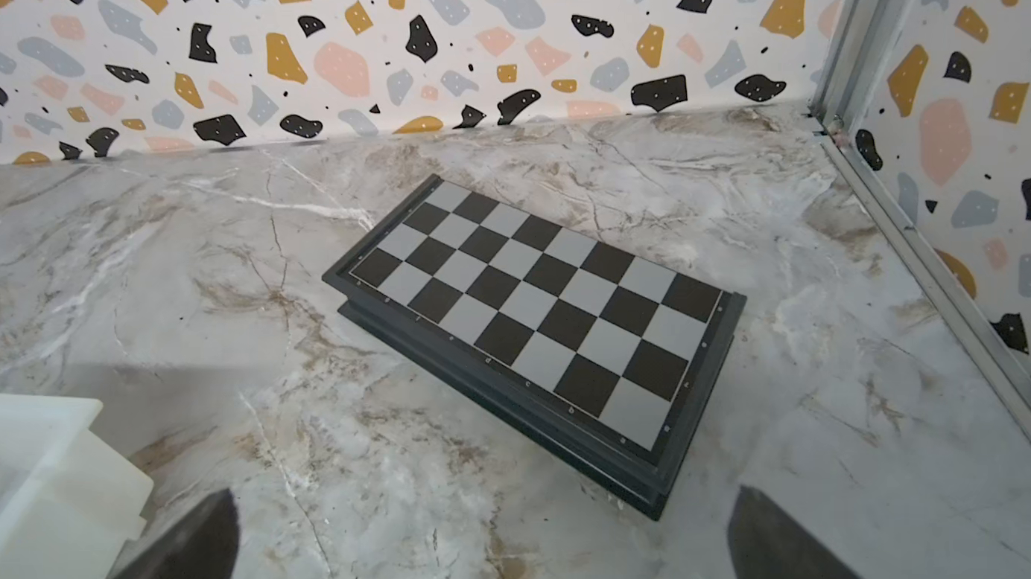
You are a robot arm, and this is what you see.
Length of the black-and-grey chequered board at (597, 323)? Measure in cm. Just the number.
22.6
